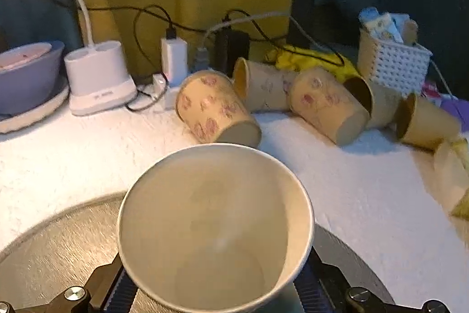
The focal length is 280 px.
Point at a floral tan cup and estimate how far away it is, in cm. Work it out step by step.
Pixel: (209, 105)
Endpoints: (191, 131), (241, 100)
Size in pixels = sqrt((241 - 191)**2 + (131 - 100)**2) = 59 px
Real size ~ 5.7 cm
Depth = focal length * real size / size in pixels = 280 * 5.7 / 59 = 27.1 cm
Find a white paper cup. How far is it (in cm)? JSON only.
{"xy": [216, 225], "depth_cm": 13.1}
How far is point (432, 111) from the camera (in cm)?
26.3
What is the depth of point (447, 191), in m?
0.219
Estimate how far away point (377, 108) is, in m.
0.289
